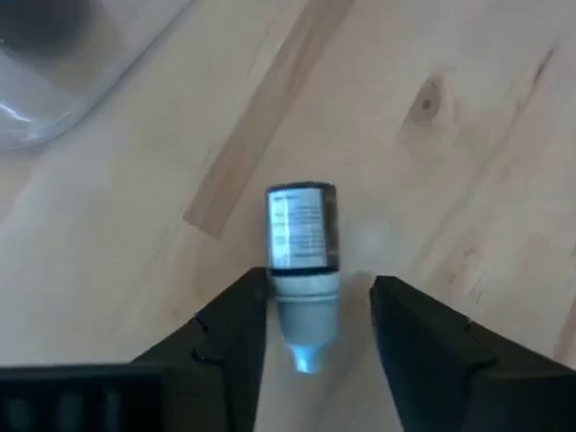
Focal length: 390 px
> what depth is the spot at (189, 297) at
0.110 metres.
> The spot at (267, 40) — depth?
0.120 metres.
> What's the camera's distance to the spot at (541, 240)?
0.118 metres.
